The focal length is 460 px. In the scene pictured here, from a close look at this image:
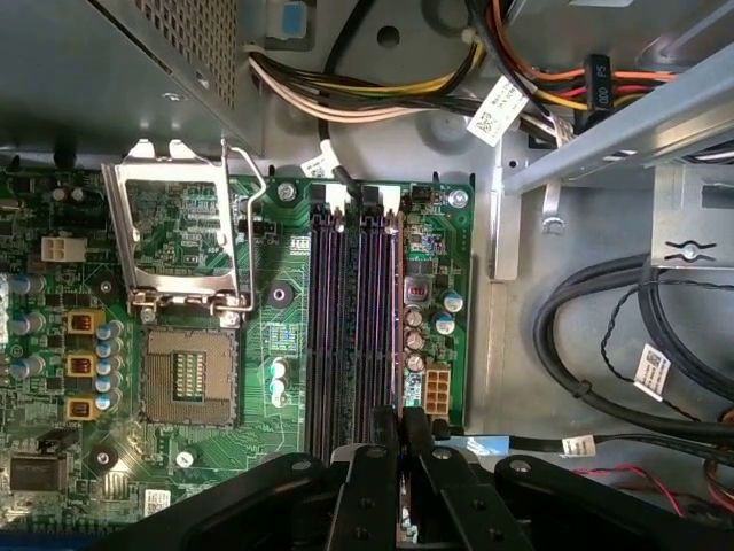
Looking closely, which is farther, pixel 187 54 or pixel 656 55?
pixel 656 55

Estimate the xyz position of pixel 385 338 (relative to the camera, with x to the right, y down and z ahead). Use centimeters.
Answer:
(0.8, 2.4, 18.8)

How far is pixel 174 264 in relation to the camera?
0.193m

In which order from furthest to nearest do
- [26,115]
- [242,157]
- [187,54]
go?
[242,157] → [26,115] → [187,54]

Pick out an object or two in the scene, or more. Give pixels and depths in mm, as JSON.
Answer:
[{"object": "processor socket", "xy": [189, 372], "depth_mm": 194}, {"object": "board", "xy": [288, 288], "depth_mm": 193}]

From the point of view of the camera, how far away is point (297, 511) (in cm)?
9.9

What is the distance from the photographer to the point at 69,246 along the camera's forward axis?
184 millimetres

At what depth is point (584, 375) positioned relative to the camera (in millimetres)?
209

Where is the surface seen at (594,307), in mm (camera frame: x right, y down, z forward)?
(105, 12, 208)

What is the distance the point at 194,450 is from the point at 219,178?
11.7 centimetres

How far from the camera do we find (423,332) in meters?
0.190

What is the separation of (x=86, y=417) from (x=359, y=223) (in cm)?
14.0

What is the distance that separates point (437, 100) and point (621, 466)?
7.04 inches

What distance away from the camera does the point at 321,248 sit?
18.8 centimetres

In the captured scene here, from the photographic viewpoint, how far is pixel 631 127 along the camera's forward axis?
9.5 cm

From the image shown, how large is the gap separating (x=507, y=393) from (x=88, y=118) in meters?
0.199

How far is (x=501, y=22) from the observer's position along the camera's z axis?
15.2cm
